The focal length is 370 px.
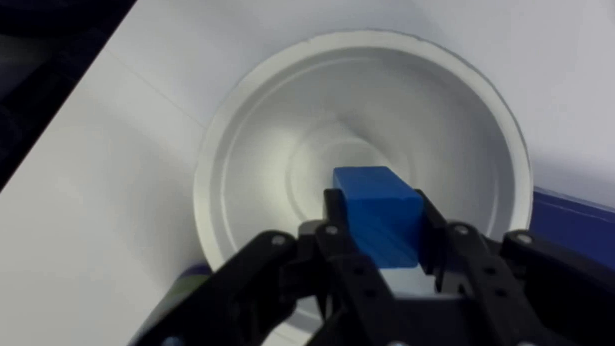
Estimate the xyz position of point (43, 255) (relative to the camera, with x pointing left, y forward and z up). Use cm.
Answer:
(17.5, 24.2, -5.5)

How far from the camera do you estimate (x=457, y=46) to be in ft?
0.690

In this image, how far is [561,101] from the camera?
216 millimetres

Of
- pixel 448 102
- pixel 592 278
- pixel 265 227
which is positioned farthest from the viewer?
pixel 265 227

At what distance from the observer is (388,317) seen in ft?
0.255

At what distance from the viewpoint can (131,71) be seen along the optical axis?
0.215 metres

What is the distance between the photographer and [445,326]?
0.086 metres

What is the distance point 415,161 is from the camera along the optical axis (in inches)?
8.48

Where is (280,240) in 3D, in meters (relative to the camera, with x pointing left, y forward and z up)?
(0.009, 0.118, -0.022)

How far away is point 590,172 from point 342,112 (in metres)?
0.157

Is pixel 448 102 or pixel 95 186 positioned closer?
pixel 448 102

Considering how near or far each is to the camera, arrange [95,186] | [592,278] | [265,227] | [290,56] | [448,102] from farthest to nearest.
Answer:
[95,186]
[265,227]
[448,102]
[290,56]
[592,278]

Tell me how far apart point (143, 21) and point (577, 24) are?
24.5 centimetres

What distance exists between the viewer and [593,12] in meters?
0.205

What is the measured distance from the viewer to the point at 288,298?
4.75 inches

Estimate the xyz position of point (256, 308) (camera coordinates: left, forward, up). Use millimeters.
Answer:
(14, 102, -38)

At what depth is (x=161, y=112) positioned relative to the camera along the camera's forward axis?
0.722 feet

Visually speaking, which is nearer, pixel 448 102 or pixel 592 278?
pixel 592 278

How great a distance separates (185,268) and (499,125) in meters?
0.202

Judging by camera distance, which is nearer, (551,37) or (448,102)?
(448,102)

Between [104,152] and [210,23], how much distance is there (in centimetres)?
10.2

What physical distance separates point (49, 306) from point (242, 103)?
21.2 centimetres

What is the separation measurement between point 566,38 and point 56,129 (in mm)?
304
